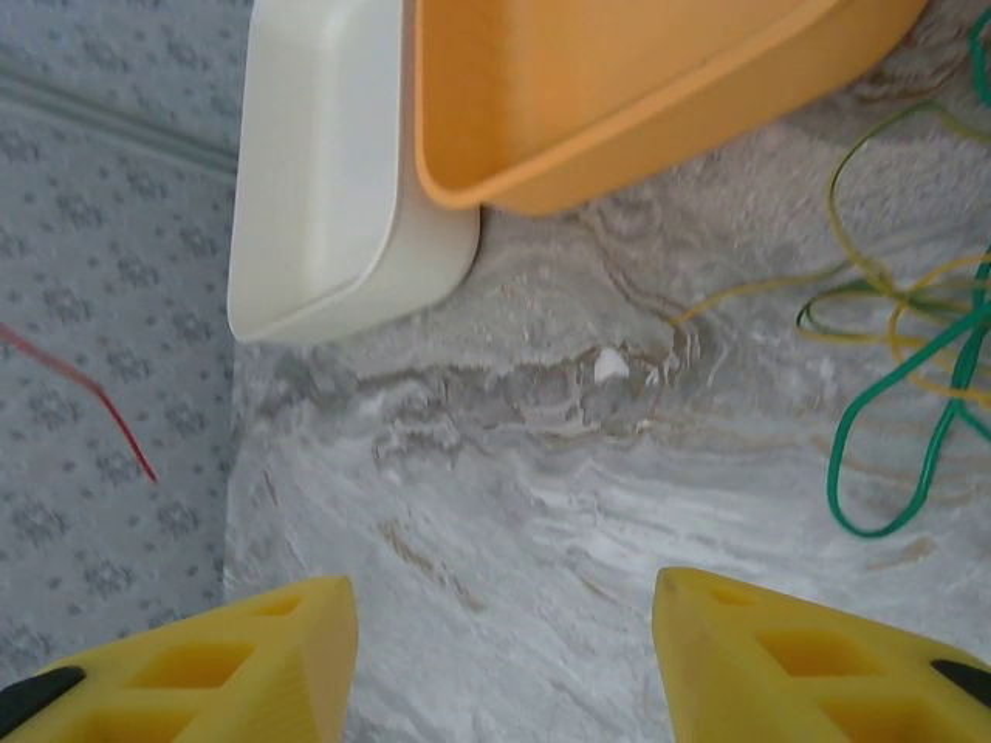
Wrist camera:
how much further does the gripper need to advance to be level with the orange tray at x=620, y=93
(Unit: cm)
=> Approximately 28.7 cm.
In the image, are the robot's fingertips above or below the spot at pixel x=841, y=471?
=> Below.
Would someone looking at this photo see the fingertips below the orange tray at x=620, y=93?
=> Yes.
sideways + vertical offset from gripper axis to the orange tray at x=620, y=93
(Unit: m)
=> 0.066 m to the right, 0.070 m up.
